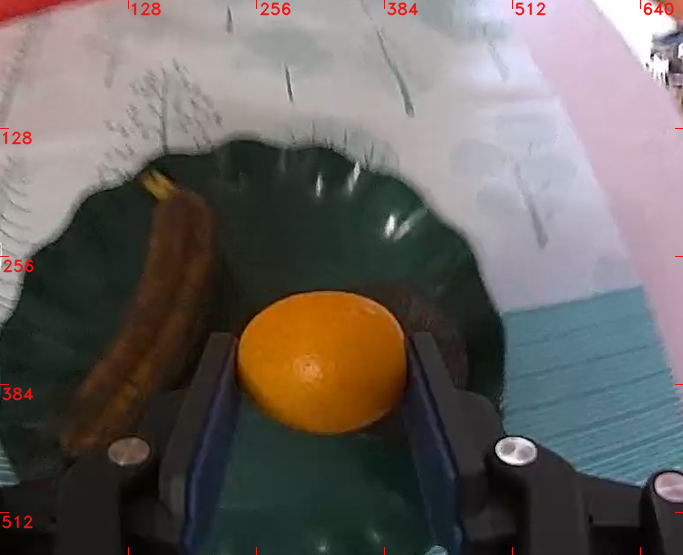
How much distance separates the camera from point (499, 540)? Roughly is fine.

Around 3 in.

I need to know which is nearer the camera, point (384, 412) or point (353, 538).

Point (384, 412).

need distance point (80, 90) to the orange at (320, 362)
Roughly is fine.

Around 13 in.

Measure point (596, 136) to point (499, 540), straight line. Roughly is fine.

Around 13 in.

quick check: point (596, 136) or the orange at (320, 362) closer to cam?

The orange at (320, 362).

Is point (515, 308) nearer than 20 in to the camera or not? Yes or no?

Yes.

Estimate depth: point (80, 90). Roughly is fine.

Around 14 in.

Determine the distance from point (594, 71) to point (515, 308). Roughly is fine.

Around 9 in.

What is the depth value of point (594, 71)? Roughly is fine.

Around 14 in.

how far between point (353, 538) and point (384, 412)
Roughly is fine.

Around 5 in.

